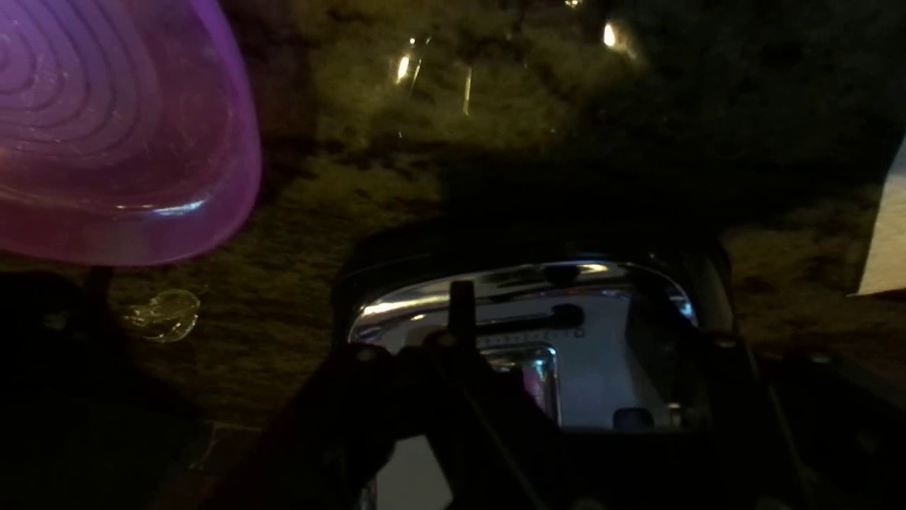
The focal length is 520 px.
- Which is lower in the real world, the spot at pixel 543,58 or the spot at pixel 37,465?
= spot at pixel 543,58
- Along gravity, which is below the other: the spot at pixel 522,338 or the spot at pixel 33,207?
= spot at pixel 33,207
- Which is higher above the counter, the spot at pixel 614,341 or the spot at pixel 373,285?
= spot at pixel 614,341
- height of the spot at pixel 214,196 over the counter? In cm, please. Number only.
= 2.3
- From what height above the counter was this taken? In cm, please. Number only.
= 14.2
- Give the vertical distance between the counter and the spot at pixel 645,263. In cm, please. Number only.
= 4.2
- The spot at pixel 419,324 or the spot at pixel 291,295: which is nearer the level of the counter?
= spot at pixel 291,295
